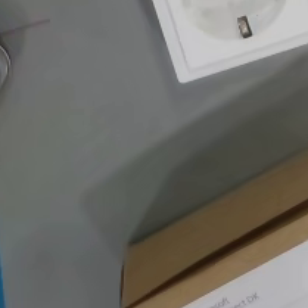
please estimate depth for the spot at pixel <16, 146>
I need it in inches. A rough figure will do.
Around 16 inches.
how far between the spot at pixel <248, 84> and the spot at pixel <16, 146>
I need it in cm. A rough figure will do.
Around 11 centimeters.
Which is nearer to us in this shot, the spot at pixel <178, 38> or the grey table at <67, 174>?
The spot at pixel <178, 38>.
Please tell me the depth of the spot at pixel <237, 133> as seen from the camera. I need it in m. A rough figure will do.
Around 0.41 meters.
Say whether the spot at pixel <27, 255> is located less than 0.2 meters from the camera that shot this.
No.
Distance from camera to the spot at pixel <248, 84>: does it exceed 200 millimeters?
Yes.
